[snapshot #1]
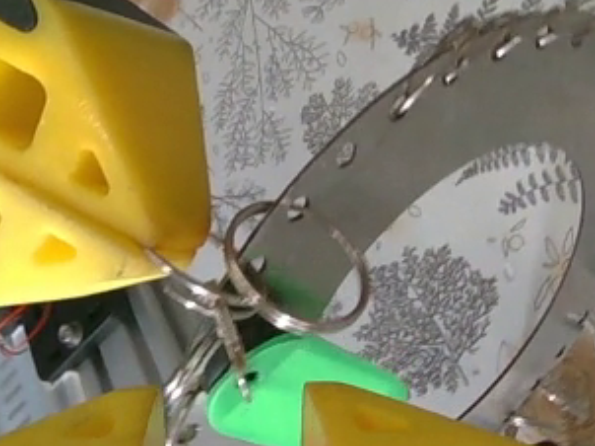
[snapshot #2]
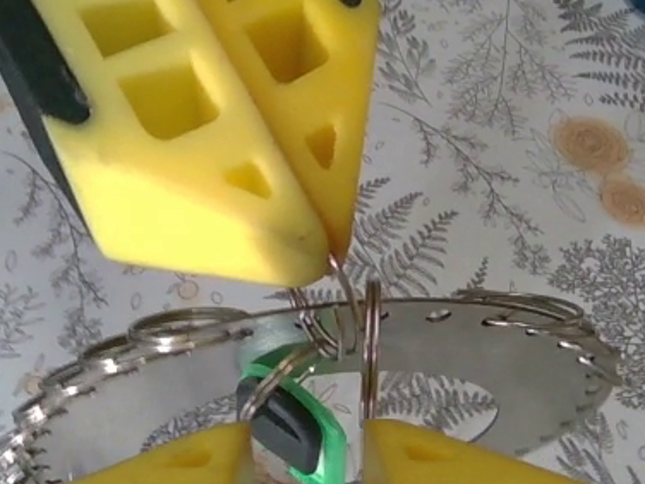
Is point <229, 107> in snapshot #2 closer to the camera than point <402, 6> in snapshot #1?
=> yes
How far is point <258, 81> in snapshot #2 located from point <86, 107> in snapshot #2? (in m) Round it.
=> ~0.02 meters
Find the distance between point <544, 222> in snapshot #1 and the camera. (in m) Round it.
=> ~0.30 meters
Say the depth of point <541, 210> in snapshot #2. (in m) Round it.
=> ~0.33 meters
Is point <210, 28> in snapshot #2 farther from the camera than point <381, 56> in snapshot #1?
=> no
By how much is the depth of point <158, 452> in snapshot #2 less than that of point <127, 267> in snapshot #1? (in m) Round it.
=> 0.02 meters
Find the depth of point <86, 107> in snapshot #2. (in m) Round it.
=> ~0.08 meters
